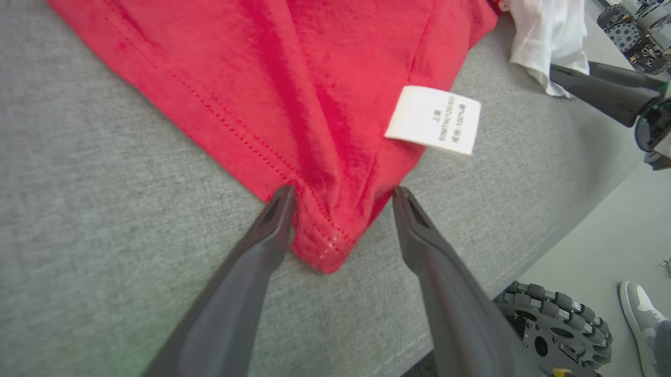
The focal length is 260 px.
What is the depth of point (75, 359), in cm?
5.9
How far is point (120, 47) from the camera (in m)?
0.08
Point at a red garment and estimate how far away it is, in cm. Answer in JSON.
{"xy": [293, 94], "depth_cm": 9.7}
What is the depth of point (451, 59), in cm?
12.6
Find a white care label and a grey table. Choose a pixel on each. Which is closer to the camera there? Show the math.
White care label: pixel (434, 120), depth ≈ 9.5 cm
Grey table: pixel (94, 209), depth ≈ 7.0 cm
Compare the depths: 7.0 < 9.5
Closer: grey table
